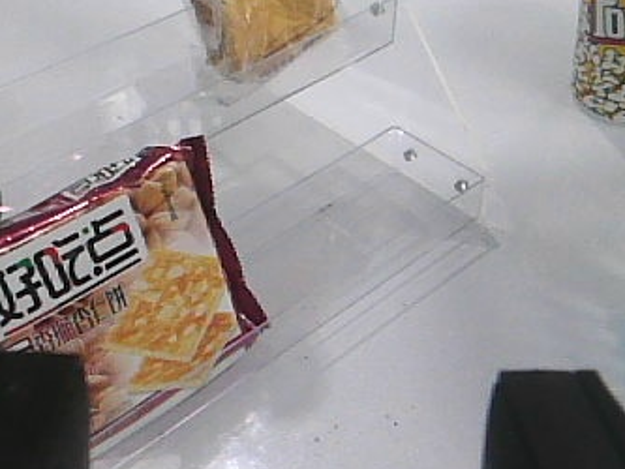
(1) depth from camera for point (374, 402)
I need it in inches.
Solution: 18.9
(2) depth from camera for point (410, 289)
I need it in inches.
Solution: 21.3
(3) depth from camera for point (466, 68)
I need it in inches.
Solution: 28.0
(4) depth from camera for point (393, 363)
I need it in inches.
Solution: 19.7
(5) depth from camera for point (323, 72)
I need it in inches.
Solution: 21.0
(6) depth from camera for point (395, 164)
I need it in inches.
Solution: 24.7
